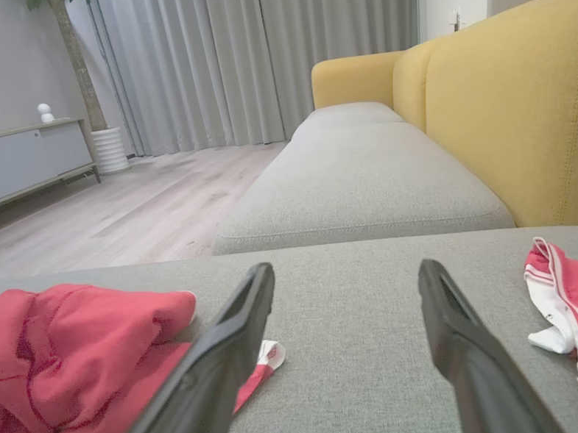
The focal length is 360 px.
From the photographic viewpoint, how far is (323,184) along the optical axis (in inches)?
30.00

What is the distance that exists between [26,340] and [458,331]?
26.0 centimetres

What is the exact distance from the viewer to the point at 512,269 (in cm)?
32.8

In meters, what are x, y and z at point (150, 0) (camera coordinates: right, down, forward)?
(-1.240, -1.962, 3.600)

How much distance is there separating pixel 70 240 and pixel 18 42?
1918 mm

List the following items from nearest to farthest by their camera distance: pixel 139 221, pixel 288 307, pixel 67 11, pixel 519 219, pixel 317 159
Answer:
pixel 288 307 < pixel 519 219 < pixel 317 159 < pixel 139 221 < pixel 67 11

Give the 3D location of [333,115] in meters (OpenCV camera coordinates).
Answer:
(0.264, -0.584, 2.136)

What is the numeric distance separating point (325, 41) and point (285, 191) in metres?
3.245

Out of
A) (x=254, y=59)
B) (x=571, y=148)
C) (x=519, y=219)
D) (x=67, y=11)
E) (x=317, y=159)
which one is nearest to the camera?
(x=571, y=148)

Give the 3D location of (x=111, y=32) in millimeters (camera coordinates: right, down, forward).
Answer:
(-1634, -1708, 3719)

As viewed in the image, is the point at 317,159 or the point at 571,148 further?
the point at 317,159

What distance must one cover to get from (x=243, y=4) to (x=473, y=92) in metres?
3.244

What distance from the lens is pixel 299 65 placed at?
366.8 cm

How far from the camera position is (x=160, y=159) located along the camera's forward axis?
12.729 ft

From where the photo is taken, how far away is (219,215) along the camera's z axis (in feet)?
6.171

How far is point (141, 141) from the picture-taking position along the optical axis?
407.4 cm

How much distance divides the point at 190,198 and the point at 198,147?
1.916 m

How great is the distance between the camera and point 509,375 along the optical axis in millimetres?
60

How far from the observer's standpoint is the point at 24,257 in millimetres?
1764

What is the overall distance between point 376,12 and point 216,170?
6.978 feet

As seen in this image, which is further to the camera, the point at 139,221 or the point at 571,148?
the point at 139,221

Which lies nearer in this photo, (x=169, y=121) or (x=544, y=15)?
(x=544, y=15)

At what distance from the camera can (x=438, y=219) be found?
58.6 centimetres
